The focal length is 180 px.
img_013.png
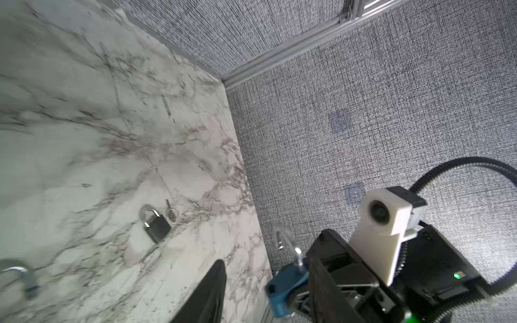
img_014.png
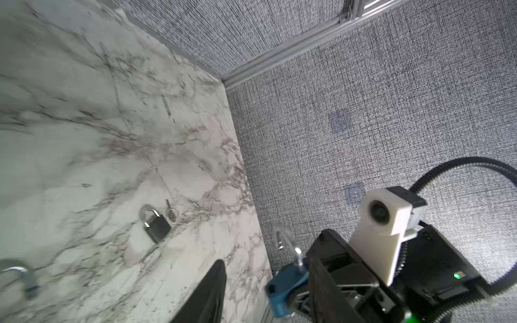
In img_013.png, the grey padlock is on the left.
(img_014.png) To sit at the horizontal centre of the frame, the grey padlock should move right.
